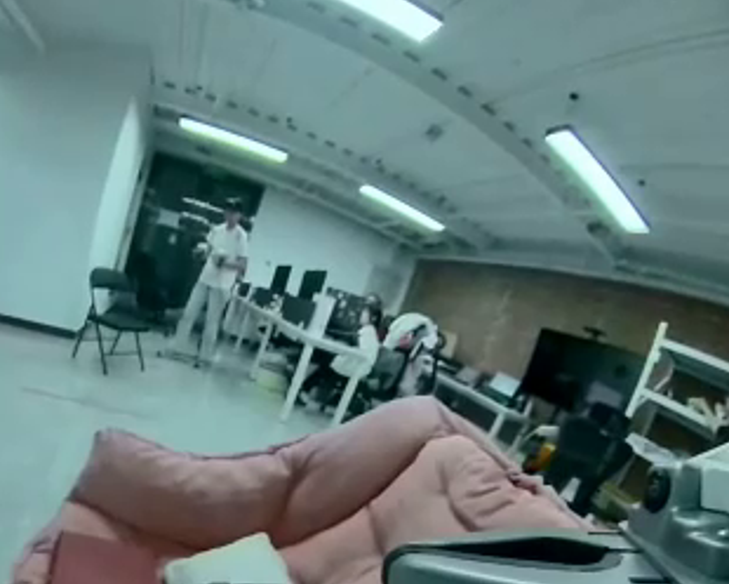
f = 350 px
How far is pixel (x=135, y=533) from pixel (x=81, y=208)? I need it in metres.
3.20 m.
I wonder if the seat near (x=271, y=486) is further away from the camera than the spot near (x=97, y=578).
Yes.
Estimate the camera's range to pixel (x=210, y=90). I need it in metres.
3.52 m.
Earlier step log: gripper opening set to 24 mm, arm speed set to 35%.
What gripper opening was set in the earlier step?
24 mm
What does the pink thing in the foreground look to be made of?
It looks like soft, padded fabric.
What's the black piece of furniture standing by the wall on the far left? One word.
Chair
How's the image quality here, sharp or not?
Soft and blurry, greenish tint
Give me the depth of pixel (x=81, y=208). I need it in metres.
2.58 m.
